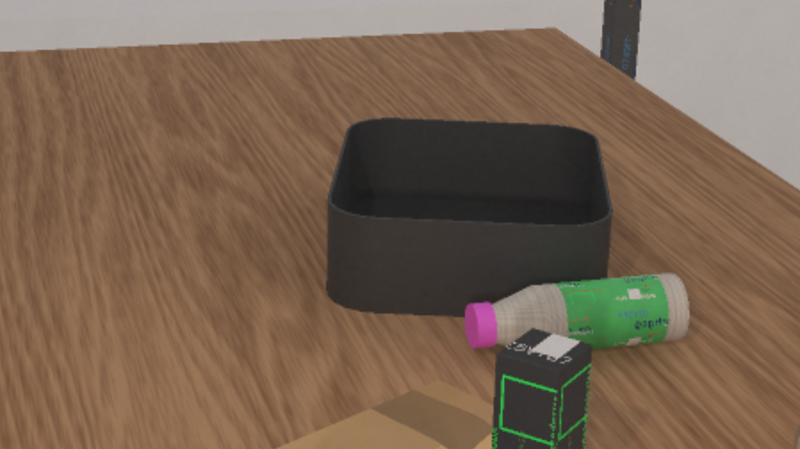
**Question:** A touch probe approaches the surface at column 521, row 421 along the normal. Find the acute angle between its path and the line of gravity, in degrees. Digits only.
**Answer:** 90

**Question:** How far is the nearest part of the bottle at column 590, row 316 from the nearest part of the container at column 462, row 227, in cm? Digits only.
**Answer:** 1.8

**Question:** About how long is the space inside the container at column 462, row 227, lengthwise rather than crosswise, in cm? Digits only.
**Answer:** 23.3

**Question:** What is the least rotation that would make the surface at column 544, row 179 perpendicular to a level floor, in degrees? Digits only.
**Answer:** 0

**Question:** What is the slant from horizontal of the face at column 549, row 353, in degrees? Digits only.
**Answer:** 0

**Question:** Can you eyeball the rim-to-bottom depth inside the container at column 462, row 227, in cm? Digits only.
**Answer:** 7.0

